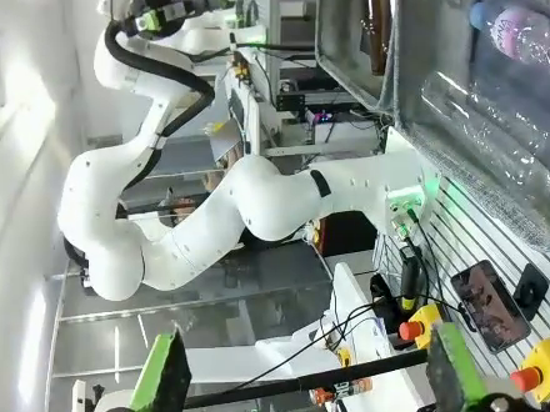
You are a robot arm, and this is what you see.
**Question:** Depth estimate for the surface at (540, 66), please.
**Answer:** Looks like 393 millimeters.

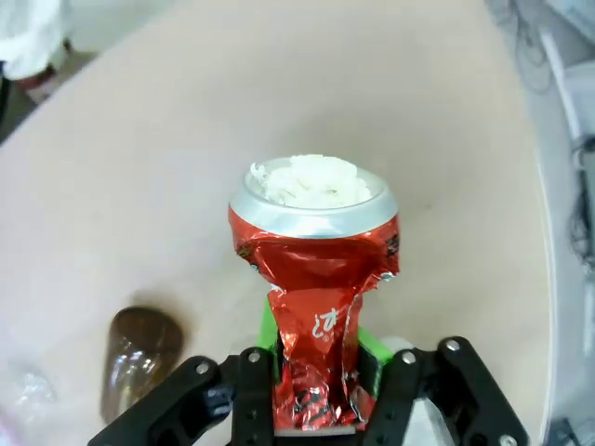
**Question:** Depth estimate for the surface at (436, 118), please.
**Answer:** Looks like 197 millimeters.

